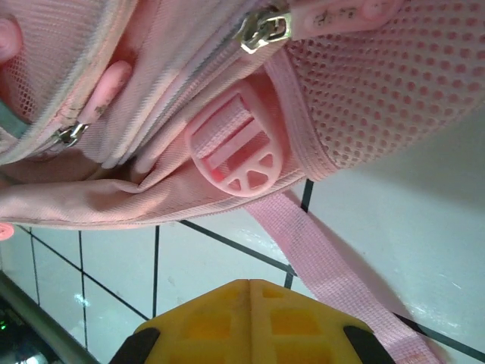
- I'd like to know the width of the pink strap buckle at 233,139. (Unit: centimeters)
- 3.3 cm
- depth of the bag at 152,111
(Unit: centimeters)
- 10.9 cm
